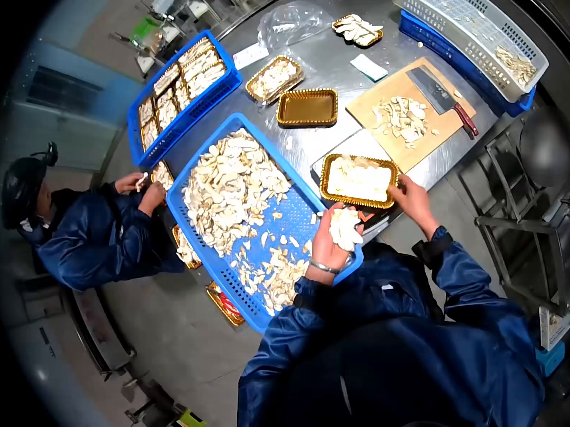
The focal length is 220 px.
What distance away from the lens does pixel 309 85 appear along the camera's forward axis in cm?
65.0

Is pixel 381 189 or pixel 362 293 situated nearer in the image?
pixel 362 293

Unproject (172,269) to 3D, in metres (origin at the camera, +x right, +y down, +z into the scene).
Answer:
(-0.466, 0.224, 0.787)

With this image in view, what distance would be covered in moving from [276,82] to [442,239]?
68.4cm

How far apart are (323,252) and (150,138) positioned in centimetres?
88.7

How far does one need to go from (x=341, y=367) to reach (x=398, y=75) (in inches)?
30.82

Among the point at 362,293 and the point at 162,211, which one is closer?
the point at 362,293

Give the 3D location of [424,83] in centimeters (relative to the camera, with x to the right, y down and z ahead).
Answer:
(43.6, -43.1, 50.9)

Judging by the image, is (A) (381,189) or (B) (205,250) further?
(B) (205,250)

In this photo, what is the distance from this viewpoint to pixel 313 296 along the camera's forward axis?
0.371 meters

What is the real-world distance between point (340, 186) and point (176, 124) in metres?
0.668

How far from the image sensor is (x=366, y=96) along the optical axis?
58.2cm

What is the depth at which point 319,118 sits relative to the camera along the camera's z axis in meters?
0.618

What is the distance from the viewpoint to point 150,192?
2.309 ft

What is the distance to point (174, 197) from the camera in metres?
0.719

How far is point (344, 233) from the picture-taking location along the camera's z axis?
1.354 ft

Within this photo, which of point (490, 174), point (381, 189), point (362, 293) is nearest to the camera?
point (362, 293)

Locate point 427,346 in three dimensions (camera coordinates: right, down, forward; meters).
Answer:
(0.153, 0.152, 0.172)

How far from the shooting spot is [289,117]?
645 millimetres

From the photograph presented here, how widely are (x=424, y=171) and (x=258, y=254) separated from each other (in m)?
0.581

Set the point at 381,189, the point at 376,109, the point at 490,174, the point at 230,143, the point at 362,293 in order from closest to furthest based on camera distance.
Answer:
the point at 362,293 < the point at 381,189 < the point at 376,109 < the point at 230,143 < the point at 490,174

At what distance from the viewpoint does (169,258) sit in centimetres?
77.4

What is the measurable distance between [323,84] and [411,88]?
29.3cm
